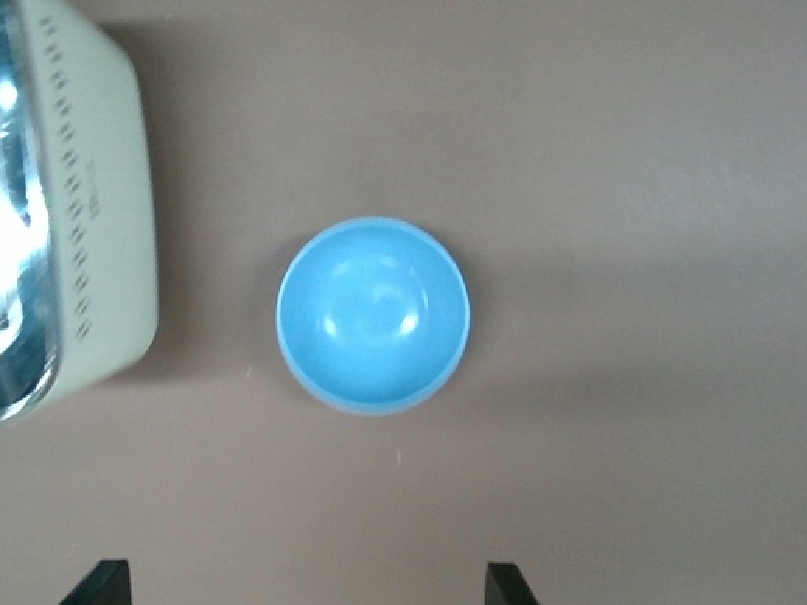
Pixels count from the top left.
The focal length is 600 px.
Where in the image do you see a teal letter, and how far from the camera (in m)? I can't spot any teal letter.
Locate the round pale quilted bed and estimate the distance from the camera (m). I can't see the round pale quilted bed here.
